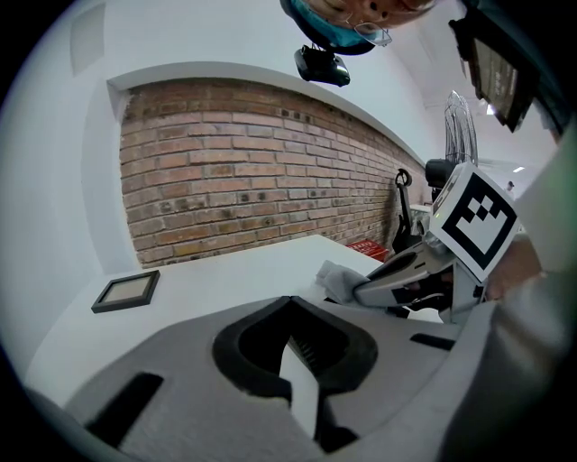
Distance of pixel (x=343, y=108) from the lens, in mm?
Depth: 613 mm.

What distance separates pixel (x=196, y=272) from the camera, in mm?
About 280 mm from the camera.

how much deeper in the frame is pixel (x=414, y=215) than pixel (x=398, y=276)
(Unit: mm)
Pixel (x=414, y=215) is 1379 mm farther back.

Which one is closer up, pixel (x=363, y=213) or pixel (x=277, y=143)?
That would be pixel (x=277, y=143).

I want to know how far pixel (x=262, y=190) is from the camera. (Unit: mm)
592 mm.

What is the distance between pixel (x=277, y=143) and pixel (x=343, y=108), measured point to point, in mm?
Roughly 498 mm in a straight line.

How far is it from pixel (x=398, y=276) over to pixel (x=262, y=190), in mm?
Looks like 577 mm.

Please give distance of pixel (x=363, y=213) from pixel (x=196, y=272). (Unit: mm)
roughly 1118 mm

